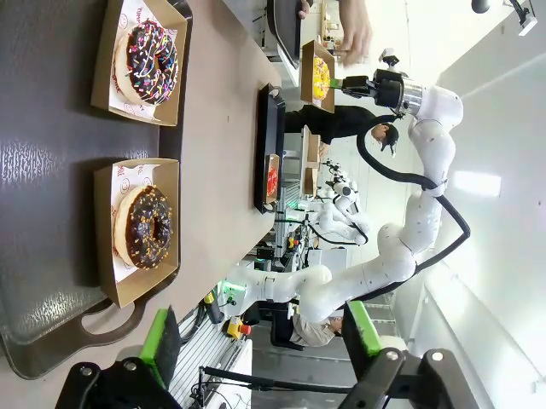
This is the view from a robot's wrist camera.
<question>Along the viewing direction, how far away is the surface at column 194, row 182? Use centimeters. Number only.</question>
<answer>50.1</answer>
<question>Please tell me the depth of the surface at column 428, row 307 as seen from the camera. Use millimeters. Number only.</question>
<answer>3680</answer>
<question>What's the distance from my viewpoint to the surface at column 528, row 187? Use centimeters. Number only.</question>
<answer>179.4</answer>
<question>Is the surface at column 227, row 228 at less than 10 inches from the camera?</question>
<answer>No</answer>
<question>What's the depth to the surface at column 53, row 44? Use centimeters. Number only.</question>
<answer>18.5</answer>
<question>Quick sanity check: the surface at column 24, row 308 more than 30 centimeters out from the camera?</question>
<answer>No</answer>
